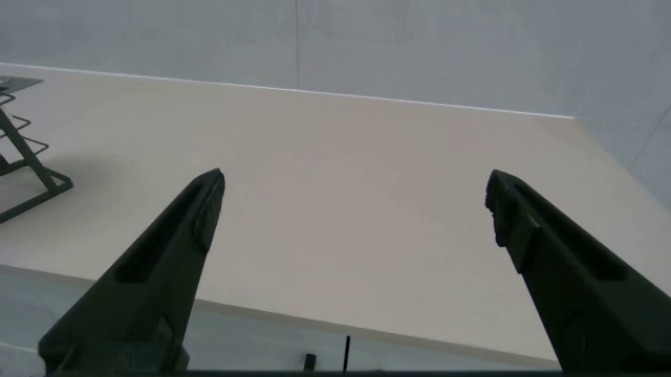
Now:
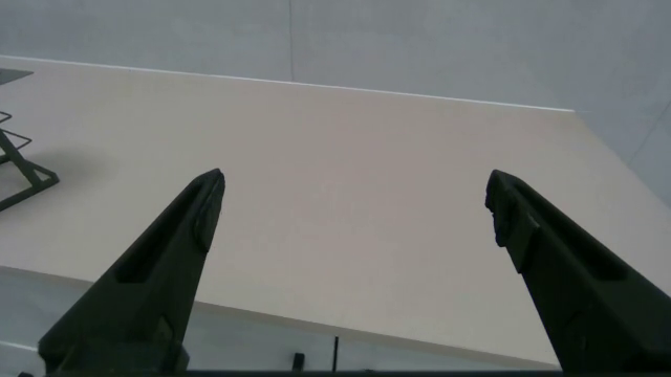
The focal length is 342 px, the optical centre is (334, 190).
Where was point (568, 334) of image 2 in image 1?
on the gripper
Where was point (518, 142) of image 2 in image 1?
[520, 148]
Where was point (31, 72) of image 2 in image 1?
[42, 80]
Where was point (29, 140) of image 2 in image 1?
[46, 146]
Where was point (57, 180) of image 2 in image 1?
[71, 185]
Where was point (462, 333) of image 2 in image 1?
[470, 332]
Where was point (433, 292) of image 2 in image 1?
[441, 293]
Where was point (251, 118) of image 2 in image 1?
[258, 125]
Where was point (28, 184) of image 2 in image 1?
[44, 189]
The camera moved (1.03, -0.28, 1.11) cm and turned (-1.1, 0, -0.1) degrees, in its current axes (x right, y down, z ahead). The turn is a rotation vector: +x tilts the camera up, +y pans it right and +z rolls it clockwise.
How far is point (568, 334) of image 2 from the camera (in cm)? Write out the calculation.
In image 1: it moves with the camera, so can't triangulate
Estimated depth ≈ 7.7 cm
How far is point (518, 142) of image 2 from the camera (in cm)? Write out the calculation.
In image 1: (520, 148)
Lens distortion: small
Corrected for the turn = (520, 148) rotated by (1.1, 0, 0.1) degrees = (521, 142)
Parallax in x = 521 - 518 = 3 px, too small to triangulate
Estimated depth ≈ 55.8 cm
